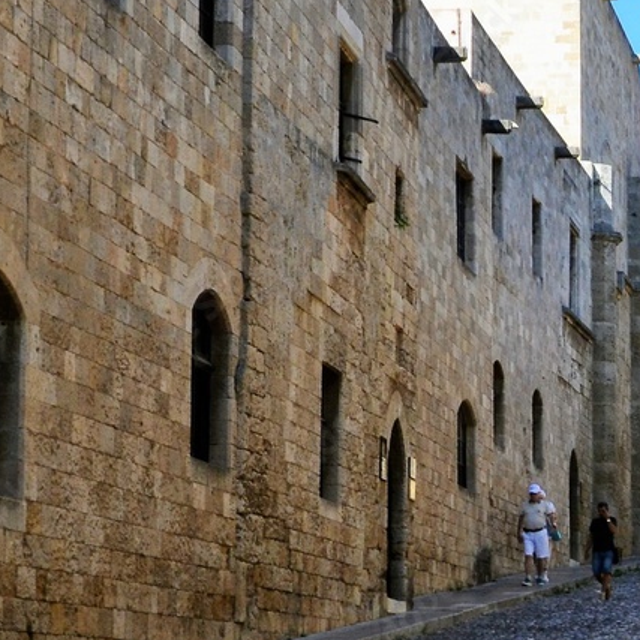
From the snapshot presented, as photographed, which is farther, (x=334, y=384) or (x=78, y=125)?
(x=334, y=384)

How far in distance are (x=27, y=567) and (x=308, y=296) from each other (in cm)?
675

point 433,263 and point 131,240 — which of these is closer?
point 131,240

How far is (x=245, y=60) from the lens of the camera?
1625cm

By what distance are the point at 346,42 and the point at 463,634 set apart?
241 inches

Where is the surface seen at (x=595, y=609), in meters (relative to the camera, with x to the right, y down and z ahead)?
(2.86, 3.00, 20.26)

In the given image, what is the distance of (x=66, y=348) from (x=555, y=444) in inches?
800

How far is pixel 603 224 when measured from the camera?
3623cm

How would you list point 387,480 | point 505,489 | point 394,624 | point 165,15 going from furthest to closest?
point 505,489, point 387,480, point 394,624, point 165,15

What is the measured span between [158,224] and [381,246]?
7064 mm

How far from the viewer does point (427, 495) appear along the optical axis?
22542mm

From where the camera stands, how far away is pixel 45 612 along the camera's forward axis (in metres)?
11.7

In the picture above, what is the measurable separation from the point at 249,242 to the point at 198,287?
133 centimetres

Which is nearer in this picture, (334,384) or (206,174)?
(206,174)

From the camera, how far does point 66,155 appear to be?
12.4m

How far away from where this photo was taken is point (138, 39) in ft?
45.1

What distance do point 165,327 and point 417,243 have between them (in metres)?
8.74

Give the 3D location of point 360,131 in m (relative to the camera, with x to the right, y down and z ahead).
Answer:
(0.41, -1.93, 20.07)

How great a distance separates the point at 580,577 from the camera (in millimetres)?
26912

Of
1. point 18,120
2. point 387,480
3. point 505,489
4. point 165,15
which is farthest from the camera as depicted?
point 505,489

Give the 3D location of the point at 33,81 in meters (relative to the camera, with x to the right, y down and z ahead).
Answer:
(-1.75, -1.45, 11.92)

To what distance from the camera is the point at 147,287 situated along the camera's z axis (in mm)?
13734

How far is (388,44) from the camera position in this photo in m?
21.4
